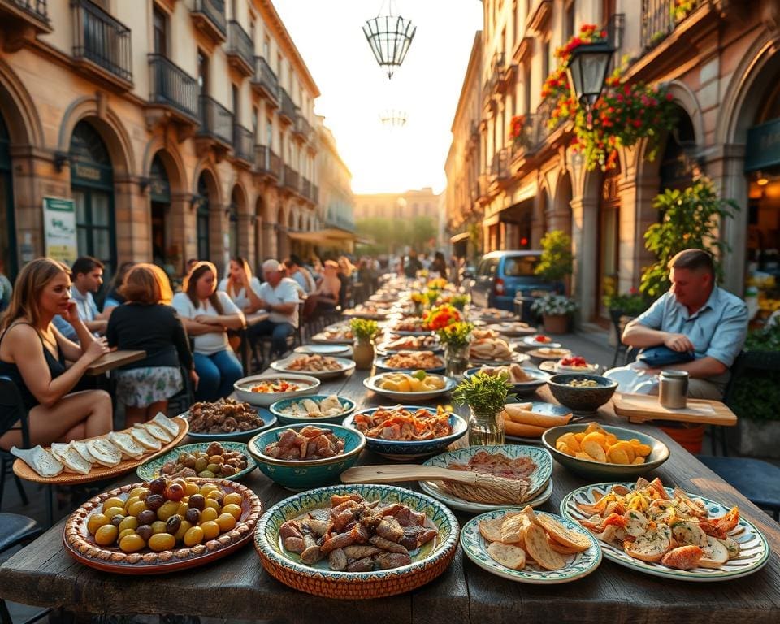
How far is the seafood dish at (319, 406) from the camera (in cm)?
281.4
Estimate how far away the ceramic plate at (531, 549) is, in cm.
145.1
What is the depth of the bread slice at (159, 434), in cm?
239.1
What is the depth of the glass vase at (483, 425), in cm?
232.2
